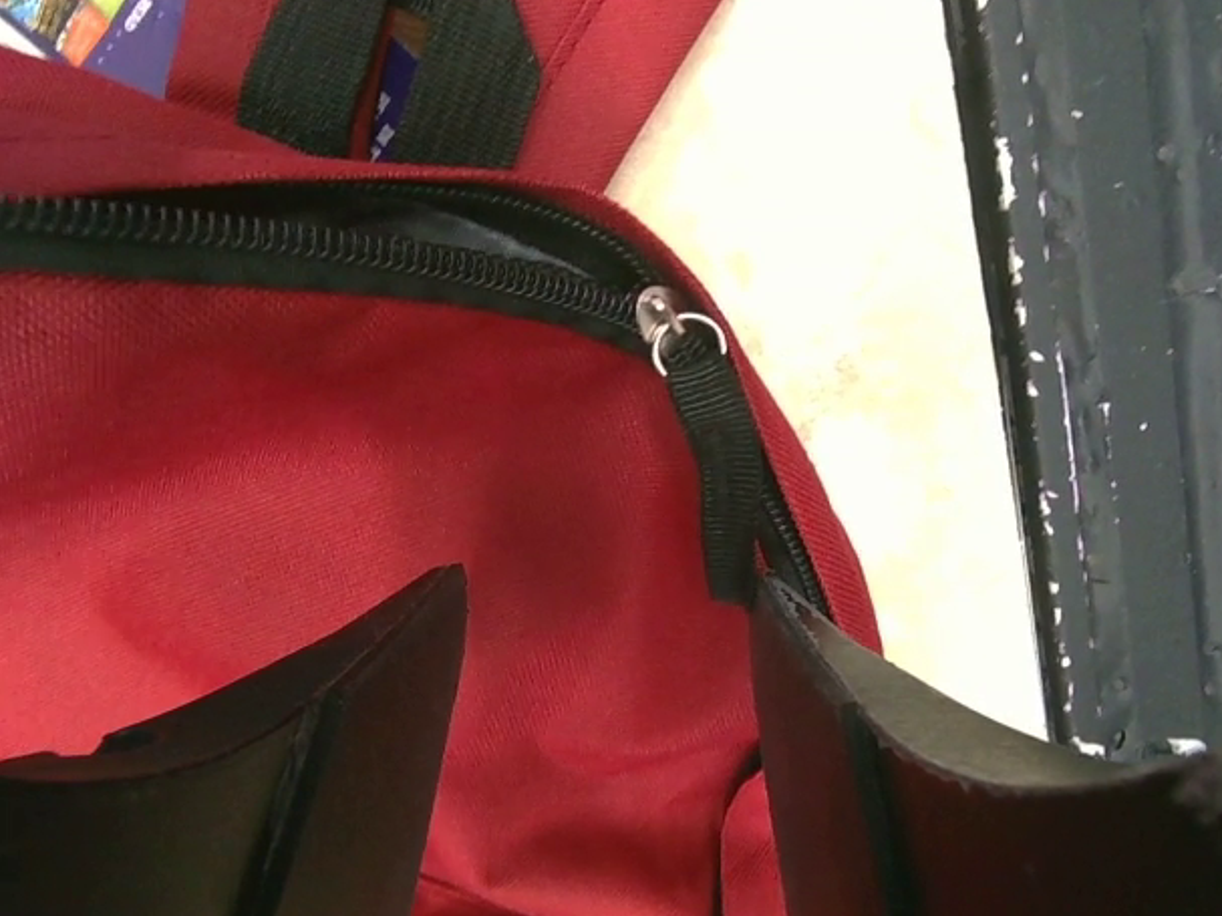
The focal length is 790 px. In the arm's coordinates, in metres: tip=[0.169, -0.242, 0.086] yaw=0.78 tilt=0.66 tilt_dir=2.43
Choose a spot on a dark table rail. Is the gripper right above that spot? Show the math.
Dark table rail: pixel (1122, 375)
Going straight down, the gripper lands at: (621, 536)
Error right in the image ≈ 0.133 m
Error up in the image ≈ 0.037 m
Image right, in the arm's axes = (cos(yaw), sin(yaw)) = (cos(0.78), sin(0.78)) = (0.711, 0.703)
Image up, in the arm's axes = (-sin(yaw), cos(yaw)) = (-0.703, 0.711)
Move = error right × image right + error up × image up = 0.133 × (0.711, 0.703) + 0.037 × (-0.703, 0.711) = (0.069, 0.120) m
New position = tip + move = (0.169, -0.242) + (0.069, 0.120) = (0.238, -0.122) m
Distance to move = √(0.069² + 0.120²) = 0.138 m
Lined up (within 0.02 m)? 0.138 ≥ 0.02, so no
